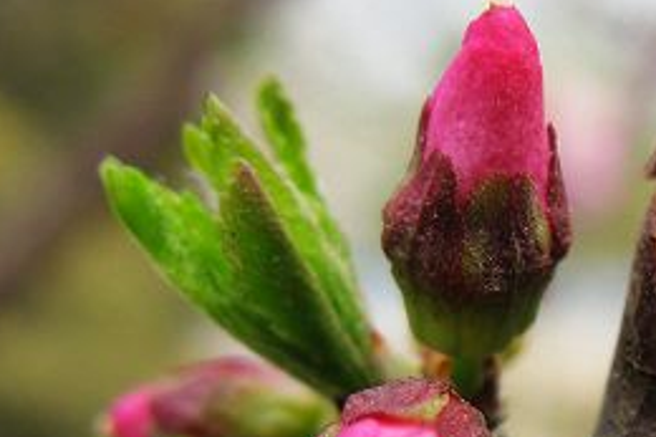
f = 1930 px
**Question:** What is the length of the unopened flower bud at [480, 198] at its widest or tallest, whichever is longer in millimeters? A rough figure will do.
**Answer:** 15 millimetres

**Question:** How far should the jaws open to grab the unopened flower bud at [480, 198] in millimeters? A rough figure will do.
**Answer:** 7 millimetres

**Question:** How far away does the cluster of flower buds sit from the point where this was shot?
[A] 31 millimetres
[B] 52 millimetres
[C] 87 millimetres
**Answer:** [C] 87 millimetres

